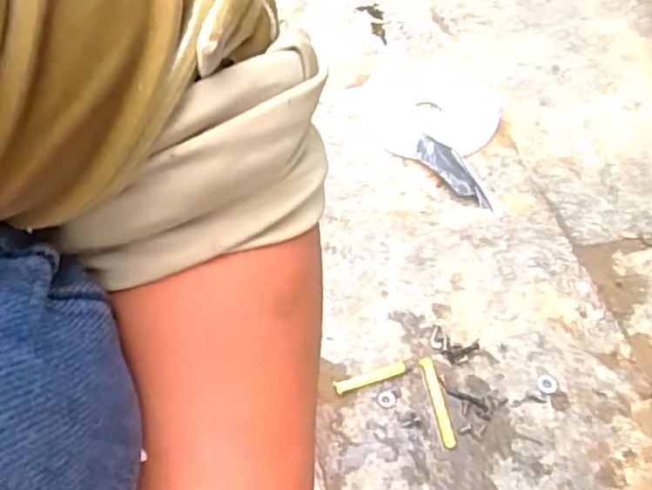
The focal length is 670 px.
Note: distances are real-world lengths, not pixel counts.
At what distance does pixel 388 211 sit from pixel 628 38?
0.498m

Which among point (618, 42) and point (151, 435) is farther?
point (618, 42)

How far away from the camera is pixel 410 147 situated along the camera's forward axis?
2.502ft

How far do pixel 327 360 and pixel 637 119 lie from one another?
1.729ft

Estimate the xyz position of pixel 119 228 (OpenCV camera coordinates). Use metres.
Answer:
(-0.058, -0.005, 0.189)

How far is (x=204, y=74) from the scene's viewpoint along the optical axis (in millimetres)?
170

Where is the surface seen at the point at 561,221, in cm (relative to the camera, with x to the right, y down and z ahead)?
(25.4, -2.6, 71.8)

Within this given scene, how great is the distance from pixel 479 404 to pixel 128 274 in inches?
17.54

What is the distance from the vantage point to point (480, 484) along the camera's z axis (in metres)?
0.536

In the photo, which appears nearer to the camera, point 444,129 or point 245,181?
point 245,181

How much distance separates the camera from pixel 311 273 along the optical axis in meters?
0.213

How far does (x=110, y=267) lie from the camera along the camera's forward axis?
0.657ft

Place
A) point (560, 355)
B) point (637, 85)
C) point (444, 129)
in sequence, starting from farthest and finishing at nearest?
point (637, 85)
point (444, 129)
point (560, 355)

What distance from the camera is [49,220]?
17.2 cm

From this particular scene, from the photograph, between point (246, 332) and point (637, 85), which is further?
point (637, 85)

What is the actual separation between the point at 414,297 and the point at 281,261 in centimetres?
45.6

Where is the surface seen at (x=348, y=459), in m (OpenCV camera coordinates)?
(0.018, 0.175, 0.542)

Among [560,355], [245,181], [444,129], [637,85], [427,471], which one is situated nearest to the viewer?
[245,181]

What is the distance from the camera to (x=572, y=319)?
63.9 cm

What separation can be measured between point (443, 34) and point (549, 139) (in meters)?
0.227

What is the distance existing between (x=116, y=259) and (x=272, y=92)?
0.224 ft

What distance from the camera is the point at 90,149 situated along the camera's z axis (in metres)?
0.157

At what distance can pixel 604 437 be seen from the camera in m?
0.568
